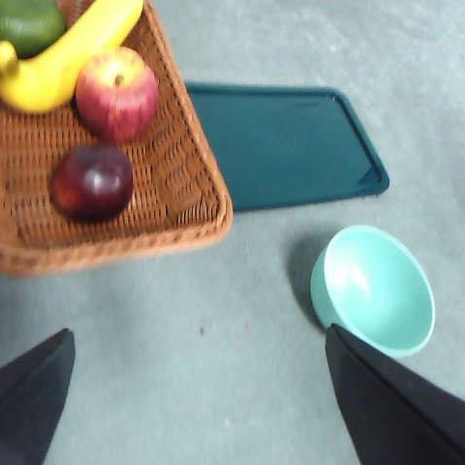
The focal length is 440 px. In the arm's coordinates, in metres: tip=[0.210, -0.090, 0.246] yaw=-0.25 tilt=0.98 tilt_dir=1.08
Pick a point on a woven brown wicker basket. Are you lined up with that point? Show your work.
Woven brown wicker basket: at (204, 219)
Spot straight below the gripper: (93, 448)
Gap right in the picture ≈ 0.061 m
Gap up in the picture ≈ 0.165 m
Picture right, in the arm's axes = (cos(yaw), sin(yaw)) = (cos(-0.25), sin(-0.25)) = (0.969, -0.247)
Picture up, in the arm's axes = (-sin(yaw), cos(yaw)) = (0.247, 0.969)
Move = gap right × picture right + gap up × picture up = 0.061 × (0.969, -0.247) + 0.165 × (0.247, 0.969) = (0.100, 0.145) m
New position = tip + move = (0.210, -0.090) + (0.100, 0.145) = (0.310, 0.055) m
Length of the move = √(0.100² + 0.145²) = 0.176 m
Lined up (within 0.02 m)? 0.176 ≥ 0.02, so no
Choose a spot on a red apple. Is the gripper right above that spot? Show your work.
Red apple: at (117, 94)
Spot straight below the gripper: (93, 448)
Gap right in the picture ≈ -0.026 m (measured in the arm's xy plane; from this camera angle, the point appears right of the landing spot)
Gap up in the picture ≈ 0.246 m
Picture right, in the arm's axes = (cos(yaw), sin(yaw)) = (cos(-0.25), sin(-0.25)) = (0.969, -0.247)
Picture up, in the arm's axes = (-sin(yaw), cos(yaw)) = (0.247, 0.969)
Move = gap right × picture right + gap up × picture up = -0.026 × (0.969, -0.247) + 0.246 × (0.247, 0.969) = (0.036, 0.245) m
New position = tip + move = (0.210, -0.090) + (0.036, 0.245) = (0.246, 0.155) m
Length of the move = √(0.036² + 0.245²) = 0.248 m
Lined up (within 0.02 m)? 0.248 ≥ 0.02, so no
